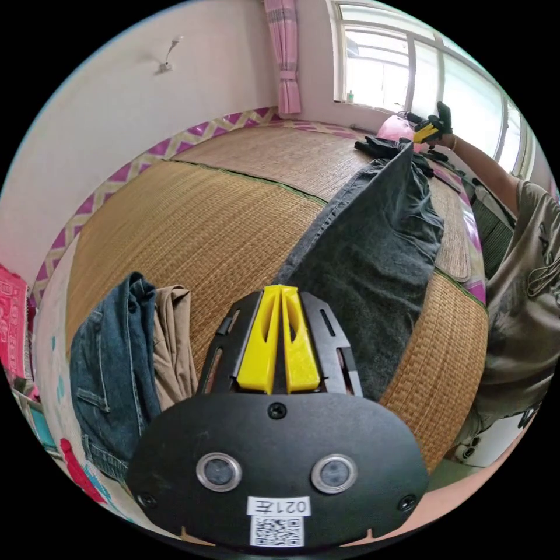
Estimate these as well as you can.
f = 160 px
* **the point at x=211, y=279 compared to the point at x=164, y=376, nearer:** point at x=164, y=376
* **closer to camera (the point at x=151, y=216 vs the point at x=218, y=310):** point at x=218, y=310
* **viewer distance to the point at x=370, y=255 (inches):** 15.3
